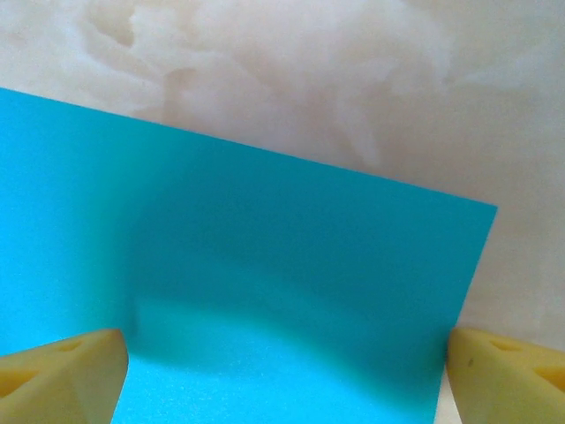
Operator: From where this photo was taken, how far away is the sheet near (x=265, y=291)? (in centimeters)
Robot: The camera is 9.6 cm from the sheet near (x=265, y=291).
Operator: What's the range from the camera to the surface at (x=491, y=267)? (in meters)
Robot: Roughly 0.089 m.
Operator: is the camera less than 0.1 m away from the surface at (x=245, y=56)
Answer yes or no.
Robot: yes
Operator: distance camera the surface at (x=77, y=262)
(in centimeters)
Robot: The depth is 10.0 cm.
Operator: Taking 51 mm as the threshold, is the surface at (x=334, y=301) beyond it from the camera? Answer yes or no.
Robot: yes
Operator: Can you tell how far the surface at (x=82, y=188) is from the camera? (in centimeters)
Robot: 9.6 cm.
